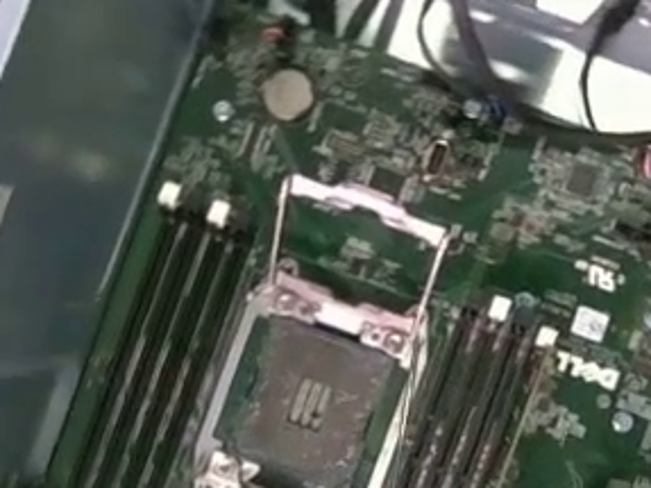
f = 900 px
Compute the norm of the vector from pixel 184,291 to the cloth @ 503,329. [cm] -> not in view
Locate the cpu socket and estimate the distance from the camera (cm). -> 316,400, 36.1 centimeters
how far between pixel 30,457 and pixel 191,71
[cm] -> about 16.6 centimeters
